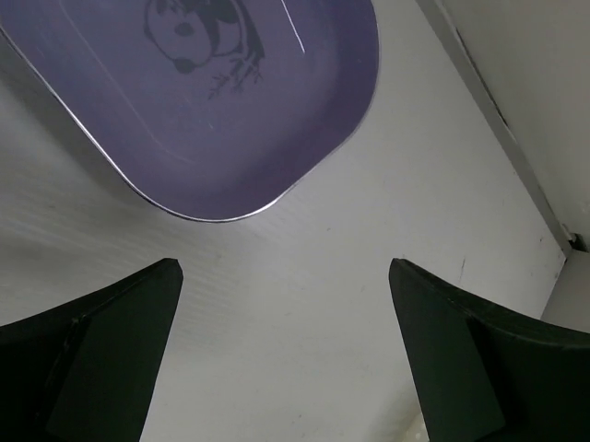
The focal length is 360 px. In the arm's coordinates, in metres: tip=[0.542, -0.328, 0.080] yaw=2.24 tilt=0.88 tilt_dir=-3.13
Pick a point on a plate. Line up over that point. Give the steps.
Plate: at (212, 100)
Going straight down, the gripper lands at: (227, 239)
Gap right in the picture ≈ -0.005 m
Gap up in the picture ≈ 0.069 m
Picture right, in the arm's axes = (cos(yaw), sin(yaw)) = (cos(2.24), sin(2.24)) = (-0.620, 0.784)
Picture up, in the arm's axes = (-sin(yaw), cos(yaw)) = (-0.784, -0.620)
Move = gap right × picture right + gap up × picture up = -0.005 × (-0.620, 0.784) + 0.069 × (-0.784, -0.620) = (-0.051, -0.047) m
Goal = tip + move = (0.542, -0.328) + (-0.051, -0.047) = (0.491, -0.375) m
Distance to move = √((-0.051)² + (-0.047)²) = 0.069 m
Lined up to begin with (within 0.02 m)? 0.069 ≥ 0.02, so no
